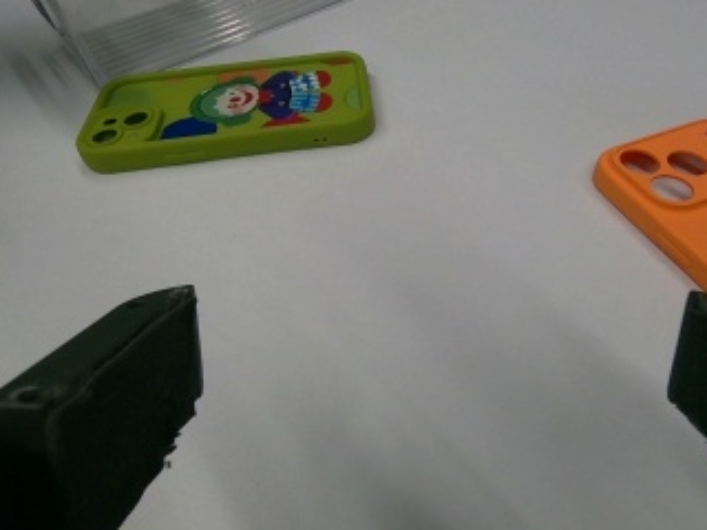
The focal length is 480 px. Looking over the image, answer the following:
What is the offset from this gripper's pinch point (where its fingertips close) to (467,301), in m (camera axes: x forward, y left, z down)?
(0.067, -0.026, 0.007)

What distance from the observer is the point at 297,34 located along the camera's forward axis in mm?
333

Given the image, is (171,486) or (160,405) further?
(171,486)

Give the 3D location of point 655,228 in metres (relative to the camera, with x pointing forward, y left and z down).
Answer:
(0.185, -0.121, -0.015)

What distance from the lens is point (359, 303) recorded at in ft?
0.602

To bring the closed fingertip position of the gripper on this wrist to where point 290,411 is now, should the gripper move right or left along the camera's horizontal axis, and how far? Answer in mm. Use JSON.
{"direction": "left", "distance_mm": 37}

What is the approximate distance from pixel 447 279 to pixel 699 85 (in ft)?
0.642

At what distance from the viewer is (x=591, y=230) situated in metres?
0.193

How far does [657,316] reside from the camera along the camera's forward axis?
164mm

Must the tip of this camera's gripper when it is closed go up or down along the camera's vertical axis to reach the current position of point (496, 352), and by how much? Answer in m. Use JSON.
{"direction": "down", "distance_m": 0.024}

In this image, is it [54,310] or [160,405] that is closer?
[160,405]

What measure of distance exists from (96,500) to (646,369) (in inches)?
6.21

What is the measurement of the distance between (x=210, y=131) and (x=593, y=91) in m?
0.206

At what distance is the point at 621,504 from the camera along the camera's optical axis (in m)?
0.129

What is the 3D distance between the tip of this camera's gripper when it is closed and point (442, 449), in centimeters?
6.2

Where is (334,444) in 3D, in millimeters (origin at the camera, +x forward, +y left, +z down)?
(151, 6, 56)

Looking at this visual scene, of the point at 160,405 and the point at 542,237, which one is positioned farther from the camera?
the point at 542,237

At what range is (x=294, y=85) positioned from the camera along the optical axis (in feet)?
0.886

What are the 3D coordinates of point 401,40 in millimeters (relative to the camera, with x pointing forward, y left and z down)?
(310, -31, -146)

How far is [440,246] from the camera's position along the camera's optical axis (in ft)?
0.644

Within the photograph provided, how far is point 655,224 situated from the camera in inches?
7.26

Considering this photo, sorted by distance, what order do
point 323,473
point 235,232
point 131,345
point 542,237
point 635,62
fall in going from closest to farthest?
1. point 131,345
2. point 323,473
3. point 542,237
4. point 235,232
5. point 635,62

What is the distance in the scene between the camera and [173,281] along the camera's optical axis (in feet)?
0.662

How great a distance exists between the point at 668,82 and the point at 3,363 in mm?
341

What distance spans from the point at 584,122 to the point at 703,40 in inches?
4.88

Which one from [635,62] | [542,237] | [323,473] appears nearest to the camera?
[323,473]

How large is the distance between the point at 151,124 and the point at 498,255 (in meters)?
0.189
